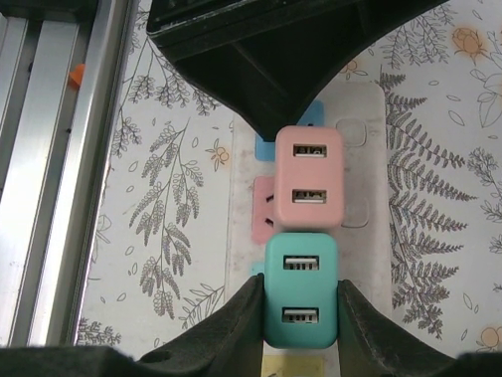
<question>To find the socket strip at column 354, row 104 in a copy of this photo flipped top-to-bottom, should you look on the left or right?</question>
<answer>right</answer>
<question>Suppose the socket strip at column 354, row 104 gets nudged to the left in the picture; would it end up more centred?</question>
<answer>yes</answer>
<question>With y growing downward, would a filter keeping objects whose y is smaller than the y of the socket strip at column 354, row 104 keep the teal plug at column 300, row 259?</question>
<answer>no</answer>
